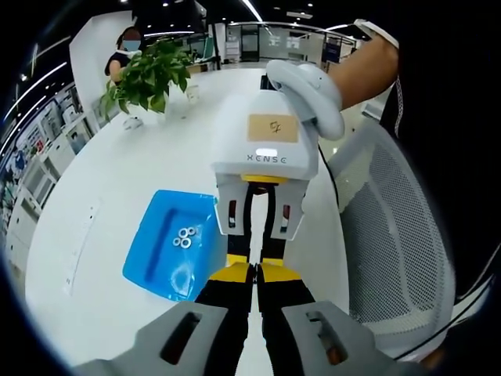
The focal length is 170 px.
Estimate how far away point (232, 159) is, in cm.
8.2
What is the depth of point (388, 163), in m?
0.24
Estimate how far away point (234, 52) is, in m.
4.45
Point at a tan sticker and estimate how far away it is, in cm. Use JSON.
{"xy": [277, 128], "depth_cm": 7.8}
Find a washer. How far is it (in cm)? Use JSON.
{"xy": [186, 242], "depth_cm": 25.3}
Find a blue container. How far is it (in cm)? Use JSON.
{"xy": [173, 272], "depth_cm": 21.8}
